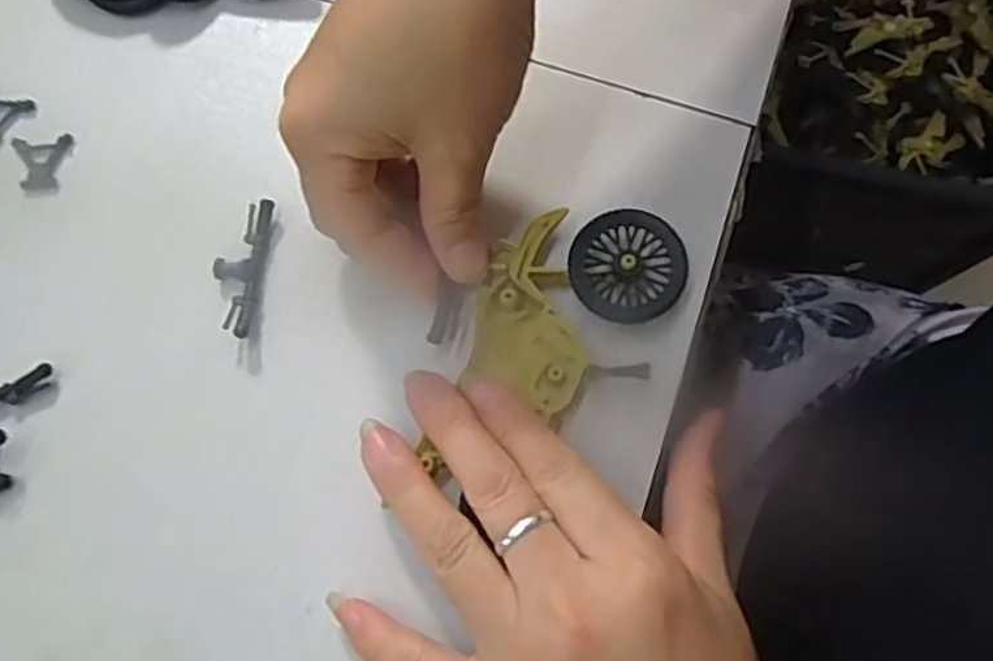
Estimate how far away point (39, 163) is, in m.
0.278
